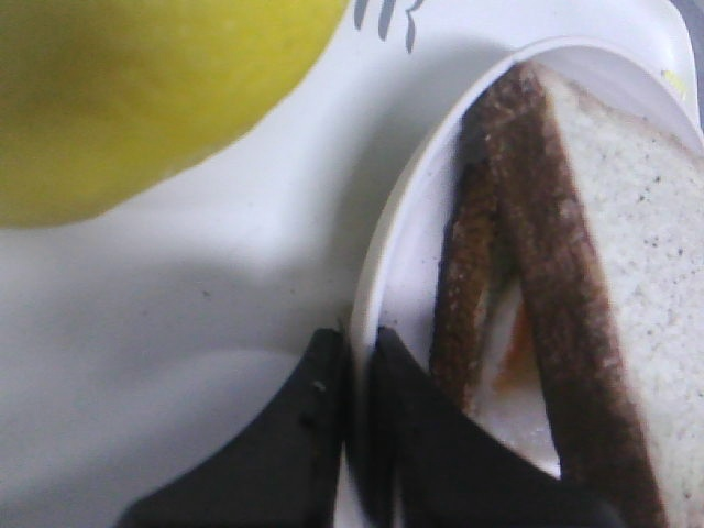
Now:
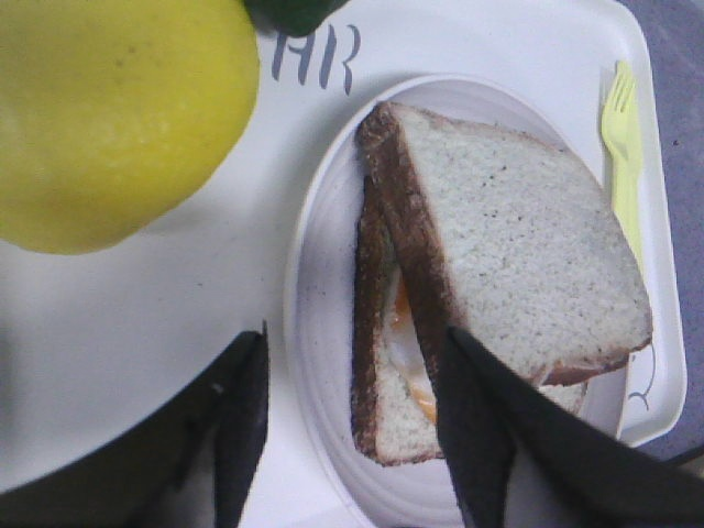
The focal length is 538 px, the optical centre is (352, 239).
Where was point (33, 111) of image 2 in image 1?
out of view
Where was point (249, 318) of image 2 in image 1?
[272, 348]
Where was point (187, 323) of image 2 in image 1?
[183, 354]
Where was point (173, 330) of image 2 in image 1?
[161, 364]
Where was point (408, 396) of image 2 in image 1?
hidden
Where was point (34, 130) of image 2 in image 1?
out of view
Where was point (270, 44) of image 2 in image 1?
out of view
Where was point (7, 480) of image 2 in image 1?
out of view
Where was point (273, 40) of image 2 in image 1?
out of view
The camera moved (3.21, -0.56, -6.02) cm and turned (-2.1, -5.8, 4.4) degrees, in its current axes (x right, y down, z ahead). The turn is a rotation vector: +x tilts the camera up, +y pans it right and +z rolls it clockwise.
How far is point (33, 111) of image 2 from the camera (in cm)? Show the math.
Same point in image 1: out of view, so can't triangulate
Depth by eye ≈ 10.9 cm
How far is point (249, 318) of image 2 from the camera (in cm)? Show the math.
Same point in image 1: (272, 348)
Lens distortion: small
With the camera's turn undone = (272, 348) rotated by (2.1, 5.8, -4.4) degrees = (335, 330)
Parallax in x = 335 - 249 = 86 px
Pixels from centre = 335 - 352 = -17 px
Depth = (focal length · move right - pixels from centre · move ahead) / parallax = (538 · 3.21 - (-17) · (-6.02)) / 86 = (1726.98 - 102.34) / 86 = 1624.64 / 86 = 18.9 cm
